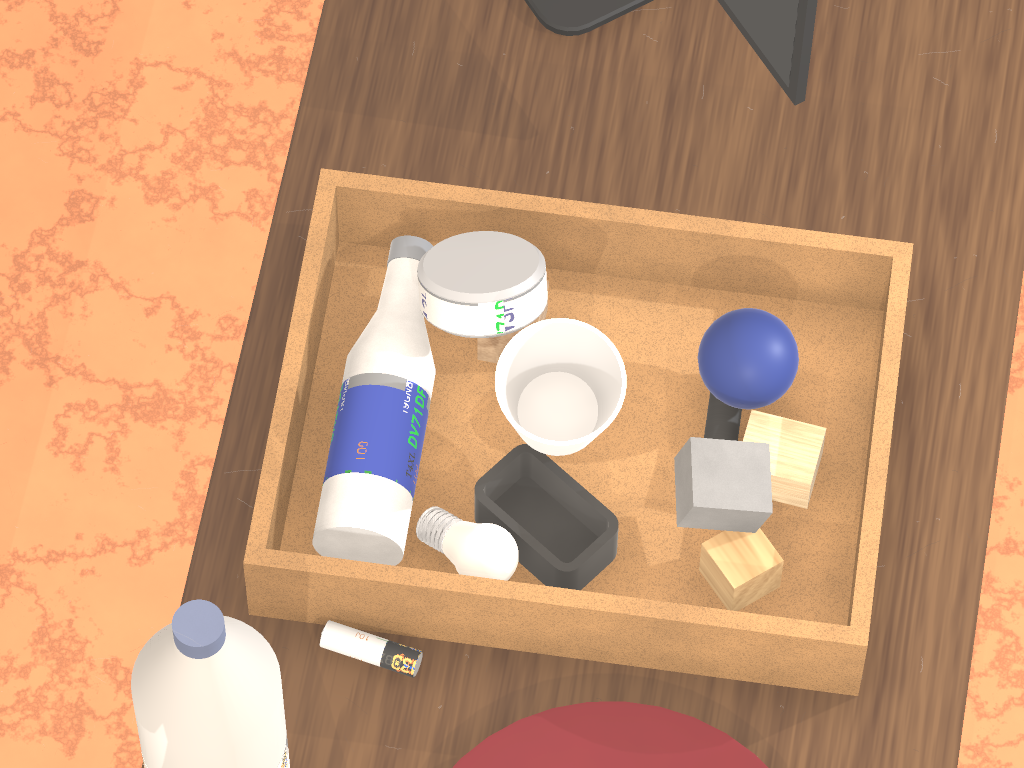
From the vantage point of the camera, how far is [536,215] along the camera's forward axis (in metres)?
2.77

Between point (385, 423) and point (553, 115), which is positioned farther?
point (553, 115)

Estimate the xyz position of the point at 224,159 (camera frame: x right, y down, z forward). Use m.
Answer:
(-0.268, -0.209, 3.856)

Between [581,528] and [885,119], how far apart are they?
0.39m

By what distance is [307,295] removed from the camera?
8.983ft

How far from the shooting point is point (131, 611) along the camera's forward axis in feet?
11.90

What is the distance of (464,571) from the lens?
267.9 cm

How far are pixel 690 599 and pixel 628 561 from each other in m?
0.05

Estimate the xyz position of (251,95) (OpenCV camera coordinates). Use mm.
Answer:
(-245, -271, 3891)

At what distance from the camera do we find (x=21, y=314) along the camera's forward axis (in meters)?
3.77

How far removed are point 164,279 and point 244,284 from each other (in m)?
0.07

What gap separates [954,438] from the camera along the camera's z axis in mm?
2774

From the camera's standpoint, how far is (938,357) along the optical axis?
2.81 meters

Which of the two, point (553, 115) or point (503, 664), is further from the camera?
point (553, 115)

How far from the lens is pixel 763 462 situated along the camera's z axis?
8.769 feet

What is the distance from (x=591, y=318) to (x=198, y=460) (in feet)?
3.13

